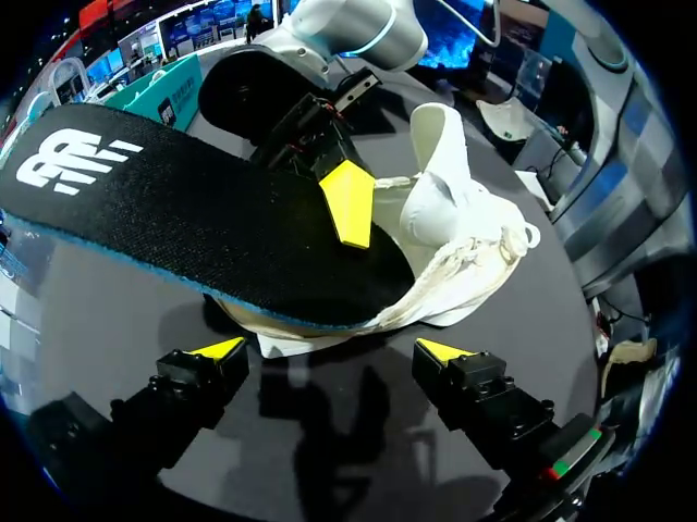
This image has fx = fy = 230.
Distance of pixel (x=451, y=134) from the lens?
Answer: 98mm.
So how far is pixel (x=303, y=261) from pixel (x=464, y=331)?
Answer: 178mm.
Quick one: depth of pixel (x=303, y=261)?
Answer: 86mm.
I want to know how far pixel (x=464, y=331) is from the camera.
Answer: 187mm.
